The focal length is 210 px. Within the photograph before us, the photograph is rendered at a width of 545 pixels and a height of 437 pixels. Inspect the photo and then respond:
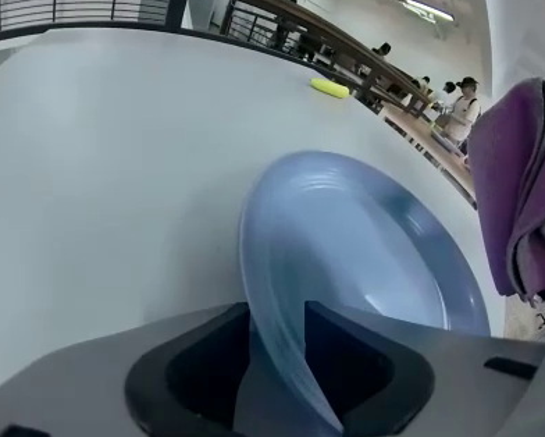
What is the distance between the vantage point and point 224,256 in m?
0.139

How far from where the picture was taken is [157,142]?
0.179m

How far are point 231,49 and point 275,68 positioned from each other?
16.3 centimetres

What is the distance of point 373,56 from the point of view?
103.5 centimetres

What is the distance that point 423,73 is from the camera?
3.954 meters

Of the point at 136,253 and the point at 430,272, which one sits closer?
the point at 136,253

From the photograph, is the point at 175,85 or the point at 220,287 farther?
the point at 175,85

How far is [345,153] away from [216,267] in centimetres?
28.3

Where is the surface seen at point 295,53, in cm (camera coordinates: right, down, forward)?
(47.8, -343.2, 364.6)

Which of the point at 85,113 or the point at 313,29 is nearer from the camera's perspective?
the point at 85,113

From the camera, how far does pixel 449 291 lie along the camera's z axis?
0.184 meters

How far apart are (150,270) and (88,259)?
0.038 m

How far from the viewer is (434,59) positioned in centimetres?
358.1

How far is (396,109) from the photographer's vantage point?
1.393 meters

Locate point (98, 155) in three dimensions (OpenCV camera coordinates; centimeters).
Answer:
(-14.6, -5.1, 14.2)

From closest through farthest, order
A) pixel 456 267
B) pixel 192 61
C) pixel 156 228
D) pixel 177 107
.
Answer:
pixel 156 228 < pixel 456 267 < pixel 177 107 < pixel 192 61

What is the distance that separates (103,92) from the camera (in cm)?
19.3

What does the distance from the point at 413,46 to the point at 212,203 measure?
667.6 centimetres

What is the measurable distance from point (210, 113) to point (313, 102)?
30.1 centimetres

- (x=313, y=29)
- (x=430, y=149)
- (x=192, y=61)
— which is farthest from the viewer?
(x=430, y=149)

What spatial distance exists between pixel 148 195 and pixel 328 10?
7866 millimetres

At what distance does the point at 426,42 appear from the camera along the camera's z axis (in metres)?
3.497

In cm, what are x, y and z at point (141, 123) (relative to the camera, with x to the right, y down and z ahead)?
(-13.7, -9.7, 18.5)
